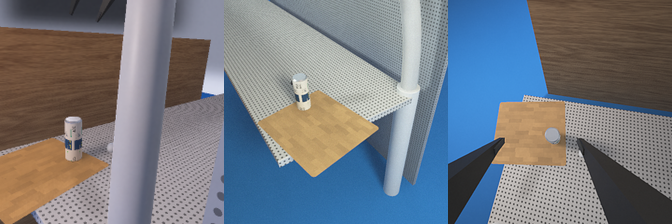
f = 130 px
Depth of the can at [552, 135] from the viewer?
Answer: 17.2 inches
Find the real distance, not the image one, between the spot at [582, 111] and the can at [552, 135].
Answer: 8.9 inches
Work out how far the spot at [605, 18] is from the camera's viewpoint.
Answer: 20.9 inches
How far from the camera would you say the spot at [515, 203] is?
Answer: 19.6 inches
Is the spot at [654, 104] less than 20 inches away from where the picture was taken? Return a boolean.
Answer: false
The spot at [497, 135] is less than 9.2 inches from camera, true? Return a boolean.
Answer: false
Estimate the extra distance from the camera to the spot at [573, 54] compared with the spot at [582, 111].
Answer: 6.2 inches
